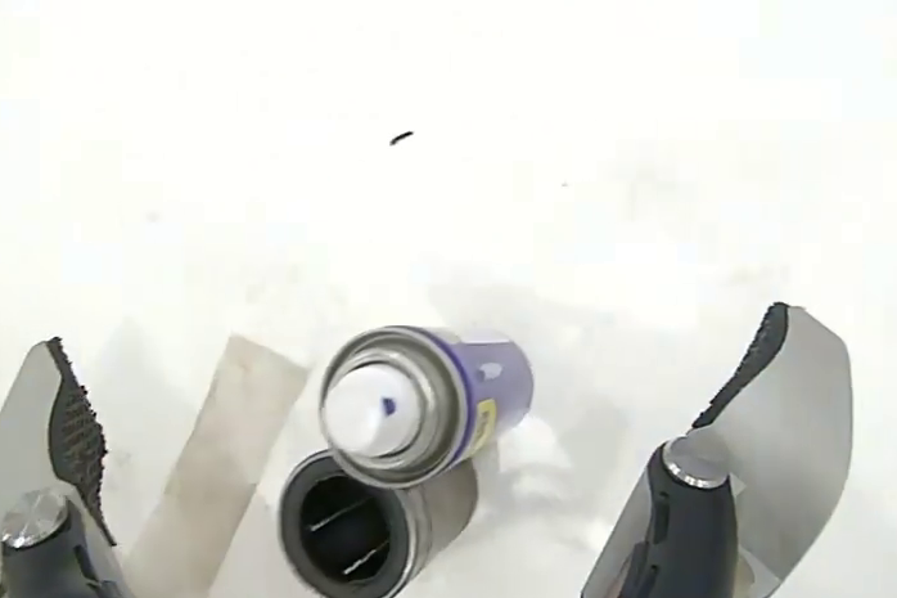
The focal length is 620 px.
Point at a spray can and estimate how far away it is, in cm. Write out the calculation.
Pixel: (408, 401)
Edge pixels: (426, 328), (426, 480)
Apparent size = 480 - 328 = 152 px
True size: about 4.0 cm
Depth = focal length * true size / apparent size = 620 * 4.0 / 152 = 16.3 cm
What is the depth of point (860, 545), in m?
0.199
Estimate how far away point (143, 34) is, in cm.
32.9
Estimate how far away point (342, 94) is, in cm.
28.0
